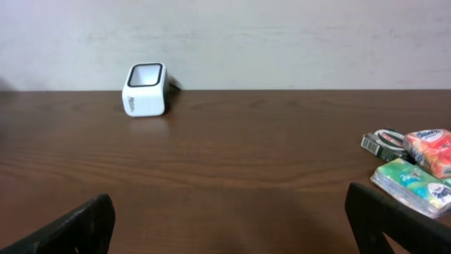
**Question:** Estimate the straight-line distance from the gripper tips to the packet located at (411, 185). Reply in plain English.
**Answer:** Straight-line range from the fingertips to the packet located at (411, 185): 28.8 cm.

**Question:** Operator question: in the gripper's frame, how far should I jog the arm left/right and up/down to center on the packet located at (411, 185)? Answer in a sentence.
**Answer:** To line the gripper up with the packet located at (411, 185) in its own frame, it should move 22.4 cm to the right and 10.7 cm down.

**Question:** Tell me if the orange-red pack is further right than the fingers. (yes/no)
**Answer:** Yes.

